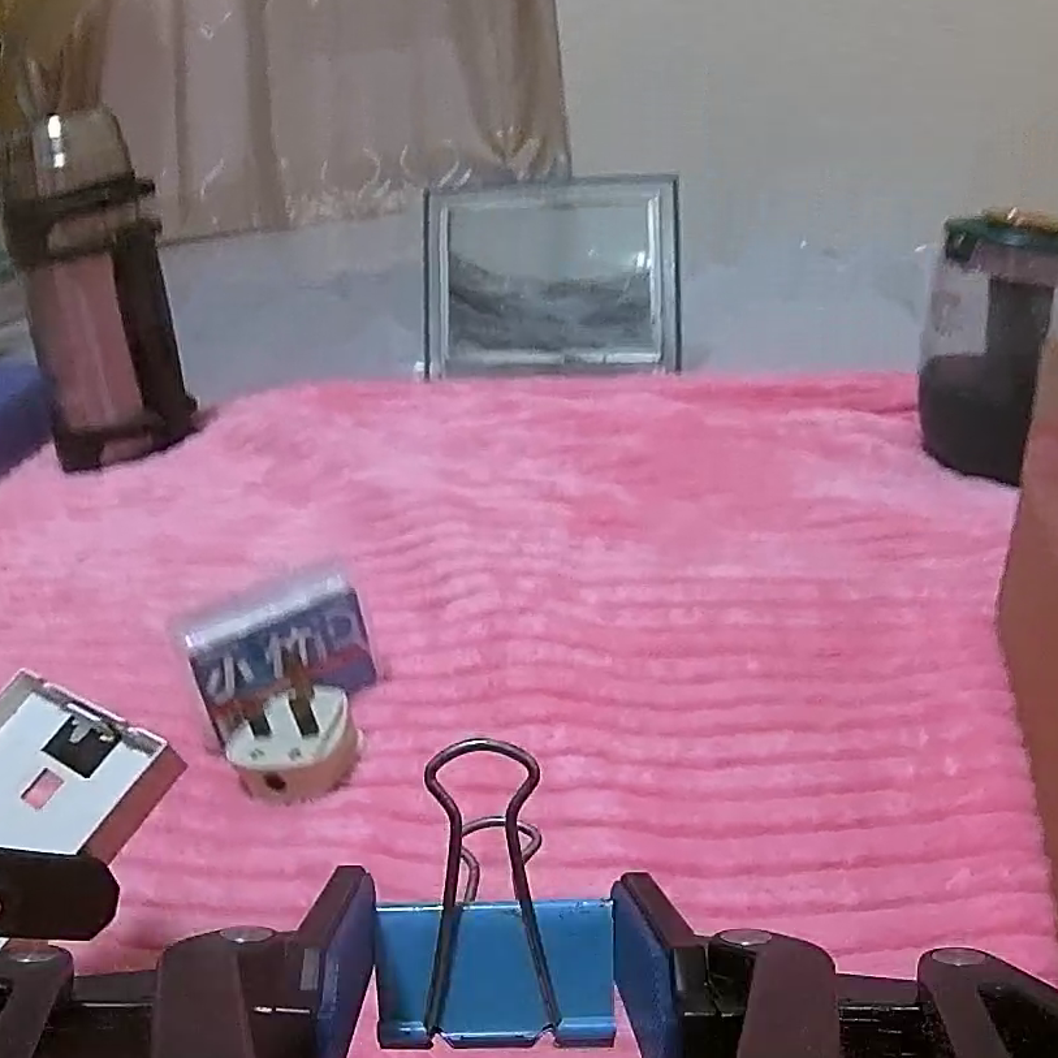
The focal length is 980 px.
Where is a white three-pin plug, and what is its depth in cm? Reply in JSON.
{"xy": [290, 758], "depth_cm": 36.0}
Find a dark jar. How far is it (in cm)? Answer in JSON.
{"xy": [1002, 362], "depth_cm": 49.9}
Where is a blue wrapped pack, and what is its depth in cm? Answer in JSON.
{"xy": [280, 655], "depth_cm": 39.2}
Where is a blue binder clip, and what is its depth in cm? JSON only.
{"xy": [492, 964], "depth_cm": 14.1}
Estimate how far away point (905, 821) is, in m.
0.30
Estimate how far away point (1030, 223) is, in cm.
46.9
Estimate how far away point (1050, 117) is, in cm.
100.2
